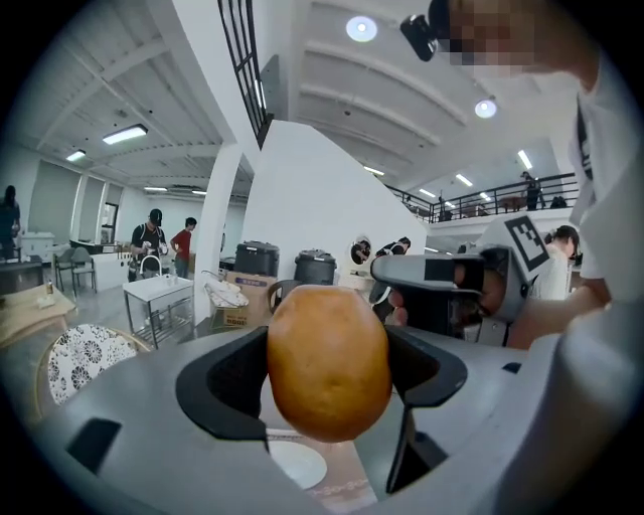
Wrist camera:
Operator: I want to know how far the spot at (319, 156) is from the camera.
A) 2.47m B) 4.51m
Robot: A
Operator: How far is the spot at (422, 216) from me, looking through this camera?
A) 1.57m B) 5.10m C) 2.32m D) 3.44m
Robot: B
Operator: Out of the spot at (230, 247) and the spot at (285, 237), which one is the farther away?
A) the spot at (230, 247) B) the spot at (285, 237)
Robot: A
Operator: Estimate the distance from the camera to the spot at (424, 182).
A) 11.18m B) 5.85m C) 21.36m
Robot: B
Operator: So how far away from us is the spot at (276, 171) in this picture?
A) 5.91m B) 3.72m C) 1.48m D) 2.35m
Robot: D
